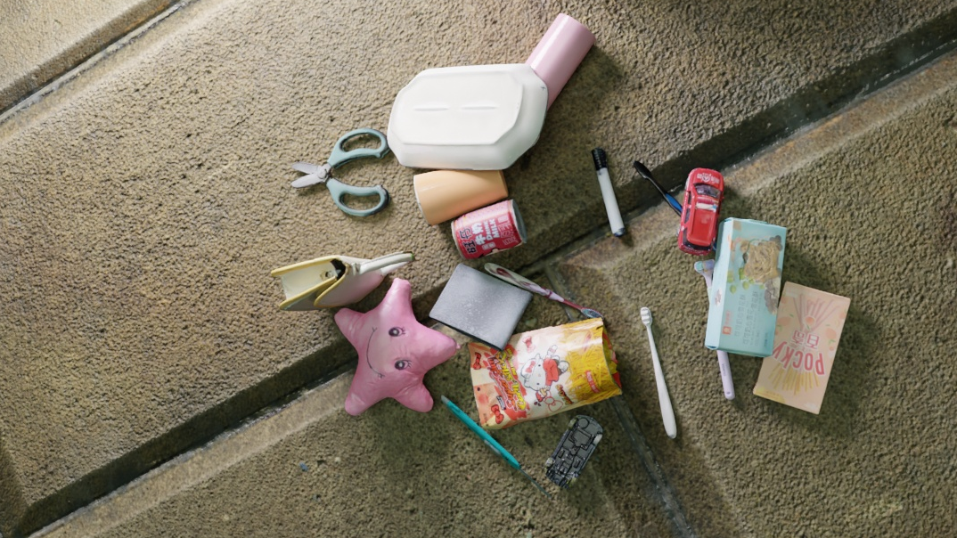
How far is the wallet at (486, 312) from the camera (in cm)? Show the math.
Edge pixels: (444, 287), (517, 323)
Real span ≈ 11.7 cm
Span in pixels = sqrt((517 - 444)^2 + (323 - 287)^2) = 81 px
Focal length ≈ 820 px
Distance from the camera = focal length * real span / span in pixels = 820 * 11.7 / 81 = 118.4 cm
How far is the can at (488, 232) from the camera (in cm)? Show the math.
Edge pixels: (455, 242), (522, 219)
Real span ≈ 10.2 cm
Span in pixels = sqrt((522 - 455)^2 + (242 - 219)^2) = 71 px
Distance from the camera = focal length * real span / span in pixels = 820 * 10.2 / 71 = 117.8 cm
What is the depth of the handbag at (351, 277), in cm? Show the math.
Edge pixels: (270, 274), (415, 257)
Real span ≈ 20.4 cm
Span in pixels = sqrt((415 - 270)^2 + (274 - 257)^2) = 146 px
Distance from the camera = focal length * real span / span in pixels = 820 * 20.4 / 146 = 114.6 cm
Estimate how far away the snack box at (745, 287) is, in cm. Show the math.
Edge pixels: (754, 219), (734, 353)
Real span ≈ 17.7 cm
Span in pixels = sqrt((754 - 734)^2 + (353 - 219)^2) = 135 px
Distance from the camera = focal length * real span / span in pixels = 820 * 17.7 / 135 = 107.5 cm
